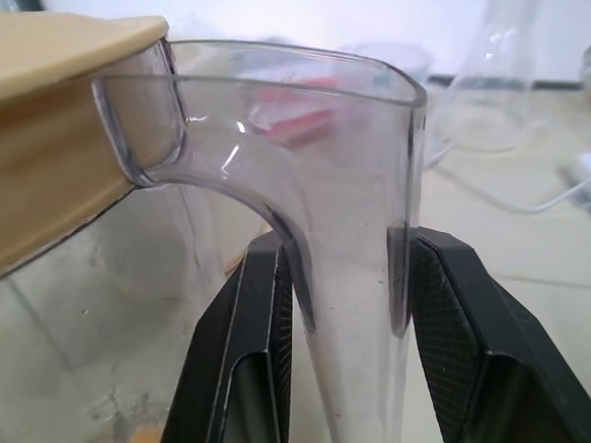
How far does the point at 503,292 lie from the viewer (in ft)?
0.222

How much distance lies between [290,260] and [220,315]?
0.85 inches

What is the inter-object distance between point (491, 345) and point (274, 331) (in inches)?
1.26

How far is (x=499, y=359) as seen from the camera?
58 mm

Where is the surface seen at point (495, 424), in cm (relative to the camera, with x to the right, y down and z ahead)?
(3.0, 3.1, 6.2)

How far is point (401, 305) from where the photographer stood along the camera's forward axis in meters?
0.096

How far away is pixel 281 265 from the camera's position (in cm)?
7.7

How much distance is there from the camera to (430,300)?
0.075m

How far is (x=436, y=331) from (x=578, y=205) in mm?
340

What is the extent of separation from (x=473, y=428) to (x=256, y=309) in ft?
0.128

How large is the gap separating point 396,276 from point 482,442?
0.131ft

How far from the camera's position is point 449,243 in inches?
3.08

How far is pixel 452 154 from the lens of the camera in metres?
0.411

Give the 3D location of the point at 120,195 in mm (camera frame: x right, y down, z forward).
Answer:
(-35, -5, 78)

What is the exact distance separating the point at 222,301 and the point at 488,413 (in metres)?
0.045

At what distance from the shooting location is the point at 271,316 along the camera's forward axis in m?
0.065

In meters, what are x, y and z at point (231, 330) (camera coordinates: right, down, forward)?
(-0.010, 0.017, 0.063)

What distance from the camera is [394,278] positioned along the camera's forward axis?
0.320ft
